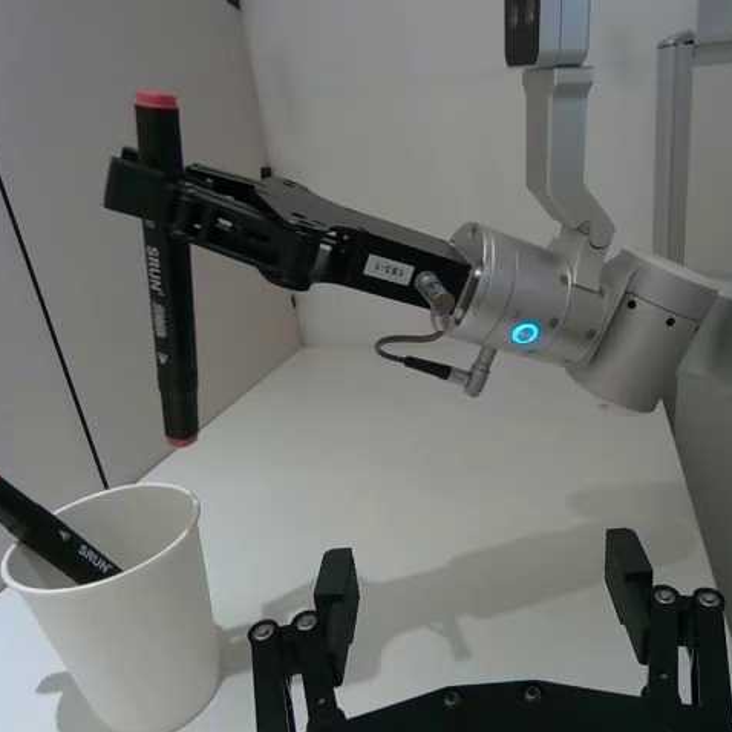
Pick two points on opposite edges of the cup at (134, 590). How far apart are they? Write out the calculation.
Physical size ~ 13.2 cm
Edges: (74, 502), (209, 699)
Size in the image = sqrt((209 - 74)**2 + (699 - 502)**2) = 239 px
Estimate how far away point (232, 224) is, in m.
0.23
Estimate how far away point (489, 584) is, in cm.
41.7
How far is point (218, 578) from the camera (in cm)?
43.4
